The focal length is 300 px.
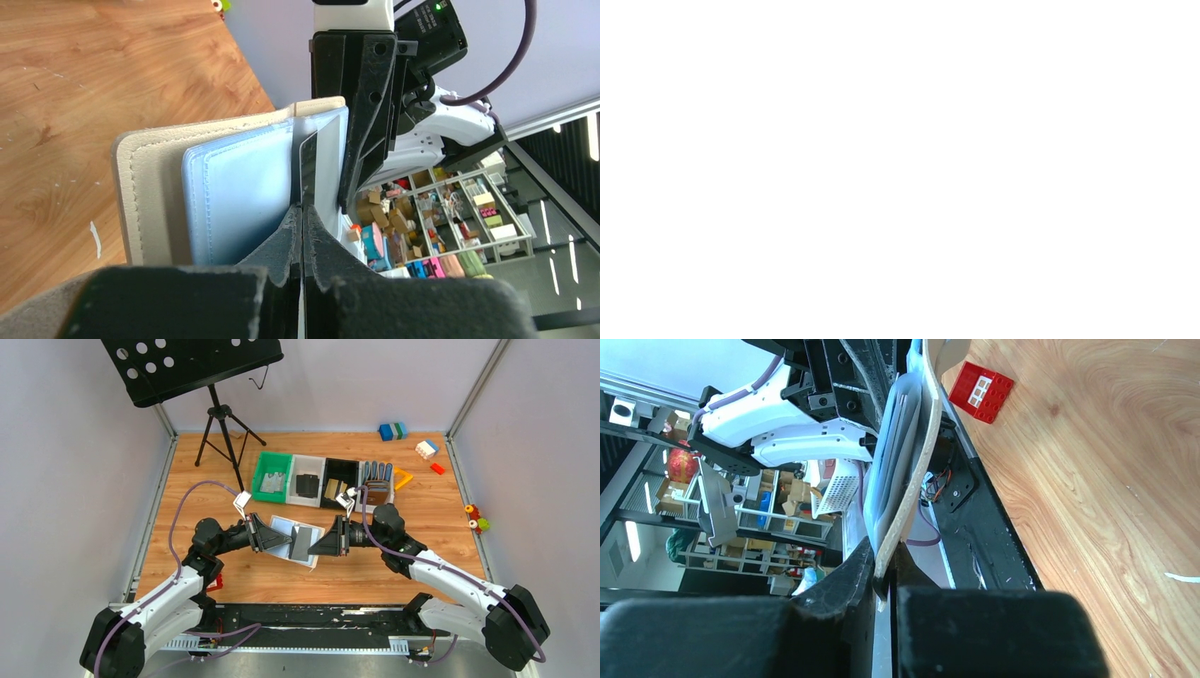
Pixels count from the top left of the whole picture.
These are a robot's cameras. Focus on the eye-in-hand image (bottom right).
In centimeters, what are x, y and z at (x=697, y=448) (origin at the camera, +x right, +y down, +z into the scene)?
(-29.2, -8.6, 44.1)

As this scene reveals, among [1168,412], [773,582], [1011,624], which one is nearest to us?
[1011,624]

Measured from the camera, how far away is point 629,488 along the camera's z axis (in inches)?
158.24

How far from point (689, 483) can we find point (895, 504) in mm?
4844

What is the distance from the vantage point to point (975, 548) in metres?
0.413

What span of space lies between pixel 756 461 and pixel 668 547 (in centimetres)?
494.5

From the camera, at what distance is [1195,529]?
212 mm

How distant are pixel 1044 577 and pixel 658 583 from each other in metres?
5.274

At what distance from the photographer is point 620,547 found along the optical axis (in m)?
4.018

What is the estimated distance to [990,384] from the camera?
0.403 metres

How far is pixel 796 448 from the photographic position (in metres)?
0.467

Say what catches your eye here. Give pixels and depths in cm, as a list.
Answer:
- red brick (981,390): 41.7 cm
- beige cover (922,445): 11.4 cm

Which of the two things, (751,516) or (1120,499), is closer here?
(1120,499)

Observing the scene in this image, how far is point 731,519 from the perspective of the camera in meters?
0.834

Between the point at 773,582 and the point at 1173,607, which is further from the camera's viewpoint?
the point at 773,582

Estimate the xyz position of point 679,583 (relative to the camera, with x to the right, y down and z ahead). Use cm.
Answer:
(-308.2, 108.3, 426.1)

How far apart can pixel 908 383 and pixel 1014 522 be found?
288 millimetres

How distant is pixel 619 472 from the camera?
4.020 meters
